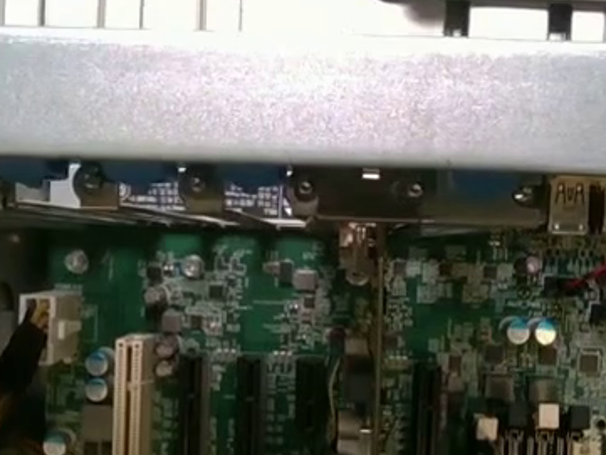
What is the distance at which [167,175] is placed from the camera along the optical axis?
12.0 cm

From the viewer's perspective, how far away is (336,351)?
0.761 ft

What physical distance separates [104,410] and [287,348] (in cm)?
6.8

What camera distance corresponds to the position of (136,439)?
22.3cm

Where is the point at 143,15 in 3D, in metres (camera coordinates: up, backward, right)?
(0.081, -0.259, -0.061)

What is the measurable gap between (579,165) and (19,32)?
7.3 cm

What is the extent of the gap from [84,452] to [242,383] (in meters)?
0.07

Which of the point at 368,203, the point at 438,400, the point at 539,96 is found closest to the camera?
the point at 539,96

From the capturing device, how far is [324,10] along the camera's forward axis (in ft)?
0.84

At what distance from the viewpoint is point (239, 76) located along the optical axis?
0.278ft

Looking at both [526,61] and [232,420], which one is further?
[232,420]

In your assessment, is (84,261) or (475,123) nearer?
(475,123)

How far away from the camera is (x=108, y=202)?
0.428 feet

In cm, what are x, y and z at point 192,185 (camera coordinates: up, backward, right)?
(0.8, -12.7, -2.1)

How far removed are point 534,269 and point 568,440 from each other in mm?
59

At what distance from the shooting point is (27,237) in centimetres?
23.7

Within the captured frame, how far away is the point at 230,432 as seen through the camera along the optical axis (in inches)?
9.21

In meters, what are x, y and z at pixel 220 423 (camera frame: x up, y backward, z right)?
(-0.070, -0.234, -0.029)

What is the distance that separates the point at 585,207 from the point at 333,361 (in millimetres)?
100

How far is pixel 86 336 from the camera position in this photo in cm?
23.7

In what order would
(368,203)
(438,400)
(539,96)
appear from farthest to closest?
1. (438,400)
2. (368,203)
3. (539,96)

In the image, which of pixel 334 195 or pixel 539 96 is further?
pixel 334 195
